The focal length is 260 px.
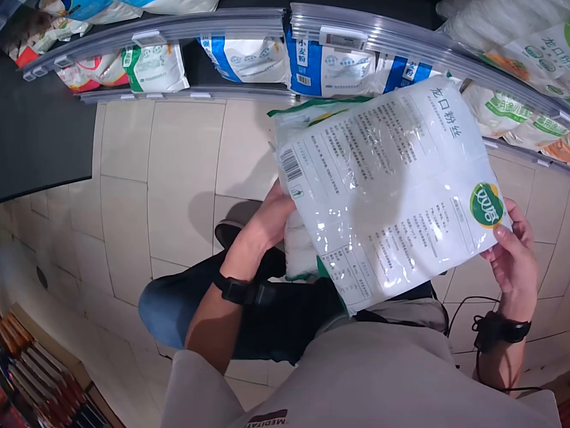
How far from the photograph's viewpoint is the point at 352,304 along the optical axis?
0.318m

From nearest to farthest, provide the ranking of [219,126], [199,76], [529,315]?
[529,315], [199,76], [219,126]

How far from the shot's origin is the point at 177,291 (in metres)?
0.426

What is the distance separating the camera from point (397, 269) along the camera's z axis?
0.294 metres

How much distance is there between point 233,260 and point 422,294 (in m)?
0.401

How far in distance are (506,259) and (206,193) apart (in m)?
0.840

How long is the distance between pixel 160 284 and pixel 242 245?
0.194 metres

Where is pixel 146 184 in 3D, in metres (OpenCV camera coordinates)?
(-0.527, -0.103, 0.882)

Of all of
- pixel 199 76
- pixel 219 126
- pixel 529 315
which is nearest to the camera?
pixel 529 315

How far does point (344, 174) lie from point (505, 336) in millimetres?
361

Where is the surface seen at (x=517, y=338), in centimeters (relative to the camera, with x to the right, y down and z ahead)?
(35.0, 20.6, 25.2)

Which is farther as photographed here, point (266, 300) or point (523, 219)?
point (266, 300)

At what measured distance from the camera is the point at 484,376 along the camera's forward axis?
10.98 inches

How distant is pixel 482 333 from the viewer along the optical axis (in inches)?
11.48

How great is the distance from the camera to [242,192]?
0.853 m

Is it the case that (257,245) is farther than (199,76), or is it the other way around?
(199,76)

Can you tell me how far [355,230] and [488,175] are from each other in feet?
0.626

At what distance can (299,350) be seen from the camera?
490 millimetres

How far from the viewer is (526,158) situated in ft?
1.880

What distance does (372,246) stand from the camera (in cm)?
29.9

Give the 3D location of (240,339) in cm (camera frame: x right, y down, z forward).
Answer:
(-9.4, 23.7, 45.6)

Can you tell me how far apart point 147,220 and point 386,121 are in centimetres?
92.4

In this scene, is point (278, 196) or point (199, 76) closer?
point (278, 196)
